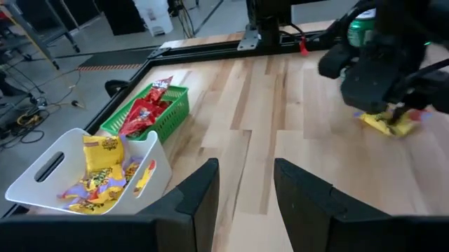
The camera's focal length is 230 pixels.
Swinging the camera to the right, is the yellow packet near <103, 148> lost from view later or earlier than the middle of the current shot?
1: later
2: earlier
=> 2
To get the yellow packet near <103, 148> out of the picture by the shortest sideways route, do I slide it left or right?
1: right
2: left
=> 2
